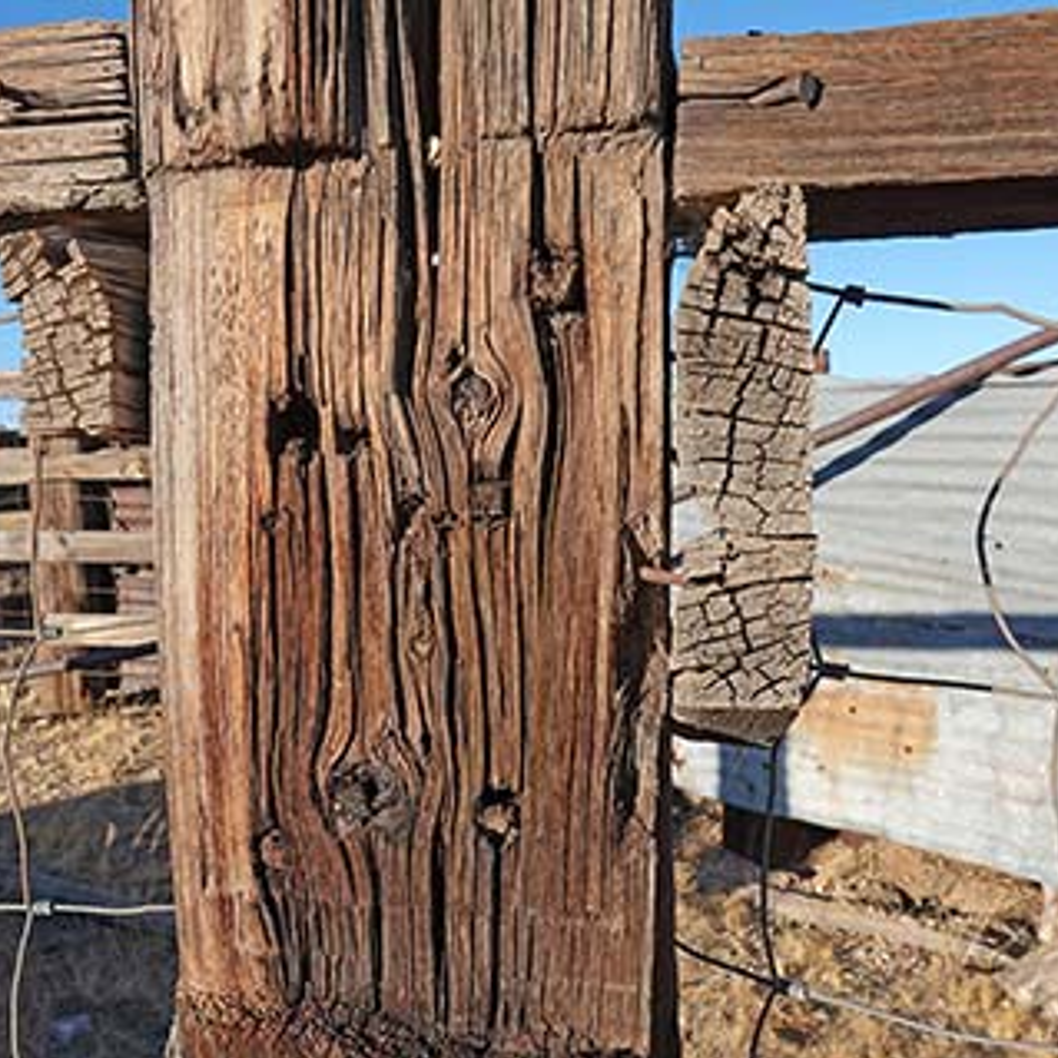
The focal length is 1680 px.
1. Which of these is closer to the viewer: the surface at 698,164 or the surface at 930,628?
Should be the surface at 698,164.
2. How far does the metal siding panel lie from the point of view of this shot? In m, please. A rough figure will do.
Its depth is about 3.6 m.
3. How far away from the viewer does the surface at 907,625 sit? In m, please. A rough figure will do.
Approximately 3.7 m.
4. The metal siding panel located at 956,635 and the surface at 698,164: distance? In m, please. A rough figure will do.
Approximately 2.8 m.
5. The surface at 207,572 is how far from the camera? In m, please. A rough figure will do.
About 1.1 m from the camera.
